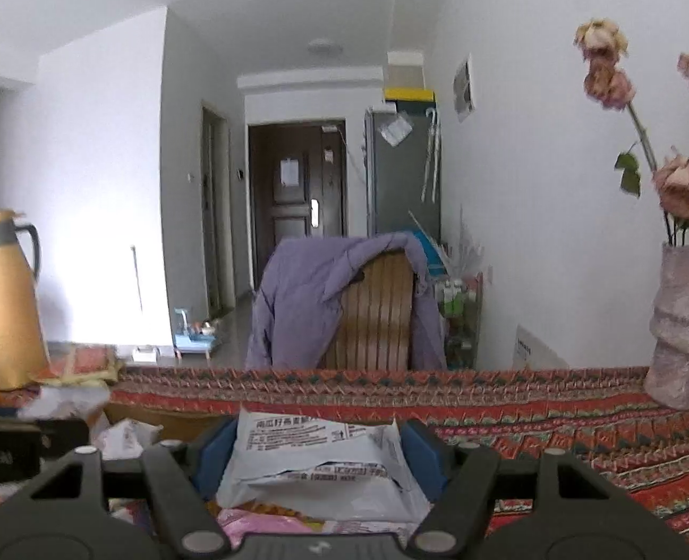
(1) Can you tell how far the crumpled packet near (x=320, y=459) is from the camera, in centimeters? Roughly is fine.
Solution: Maybe 11 centimeters.
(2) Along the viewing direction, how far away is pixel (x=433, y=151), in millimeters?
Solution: I'd say 2874 millimeters.
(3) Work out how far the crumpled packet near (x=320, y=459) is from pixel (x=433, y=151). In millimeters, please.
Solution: Looks like 3033 millimeters.
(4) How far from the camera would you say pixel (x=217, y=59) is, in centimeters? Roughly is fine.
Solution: Somewhere near 345 centimeters.
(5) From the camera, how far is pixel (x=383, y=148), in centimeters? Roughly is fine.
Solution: The camera is 290 centimeters from pixel (x=383, y=148).
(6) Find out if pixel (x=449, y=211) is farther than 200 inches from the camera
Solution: No.
